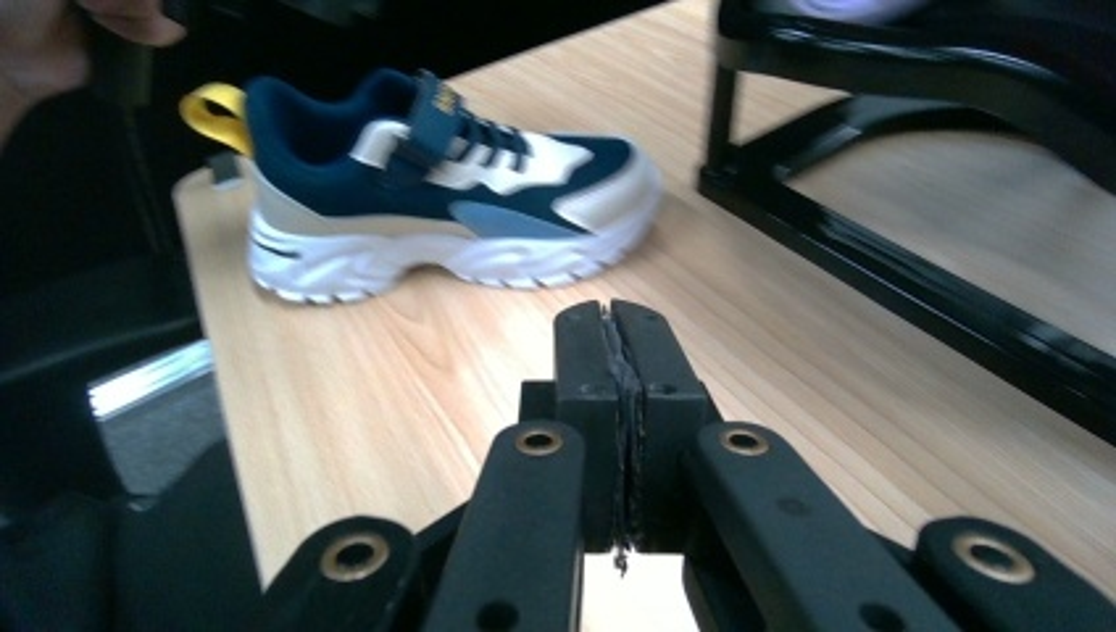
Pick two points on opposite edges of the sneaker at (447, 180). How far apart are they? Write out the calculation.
Real size ≈ 19.7 cm
Edges: (257, 193), (654, 167)
Apparent size = √((654 − 257)² + (193 − 167)²) = 398 px
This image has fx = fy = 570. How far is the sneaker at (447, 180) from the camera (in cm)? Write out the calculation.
Distance = focal length × real size / apparent size = 570 × 19.7 / 398 = 28.2 cm
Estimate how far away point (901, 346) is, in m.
0.249
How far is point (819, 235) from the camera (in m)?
0.287
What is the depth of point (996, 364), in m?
0.231
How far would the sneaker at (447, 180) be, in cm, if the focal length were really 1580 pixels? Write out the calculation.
Distance = focal length × real size / apparent size = 1580 × 19.7 / 398 = 78.2 cm
